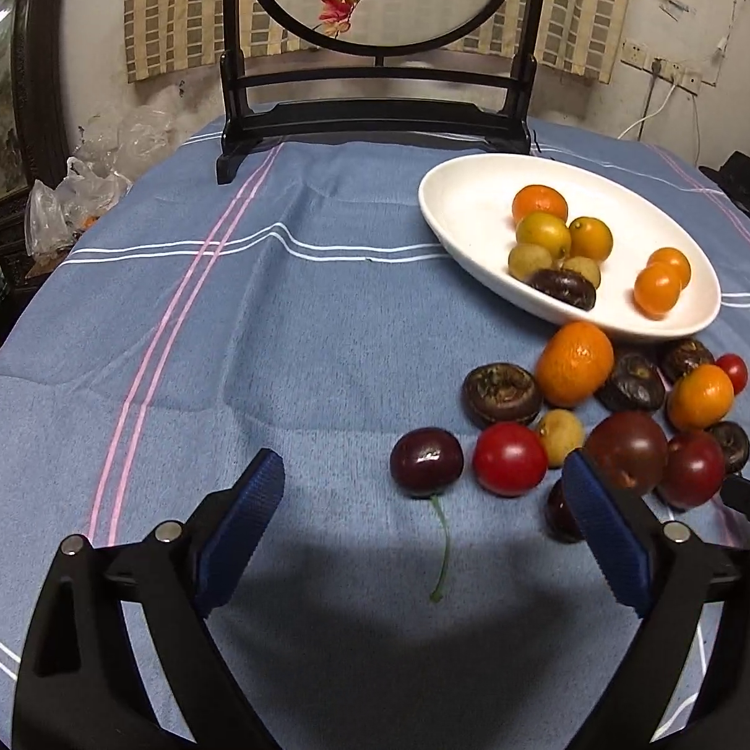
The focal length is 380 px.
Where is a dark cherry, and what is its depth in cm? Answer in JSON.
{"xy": [426, 461], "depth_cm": 14.2}
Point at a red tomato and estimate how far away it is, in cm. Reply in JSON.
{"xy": [508, 458], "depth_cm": 14.4}
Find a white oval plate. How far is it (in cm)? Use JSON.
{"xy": [470, 204], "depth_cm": 30.5}
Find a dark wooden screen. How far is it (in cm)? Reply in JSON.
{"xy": [376, 105], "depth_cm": 37.6}
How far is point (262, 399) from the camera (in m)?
0.171
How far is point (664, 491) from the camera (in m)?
0.145
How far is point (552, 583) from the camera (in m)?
0.129
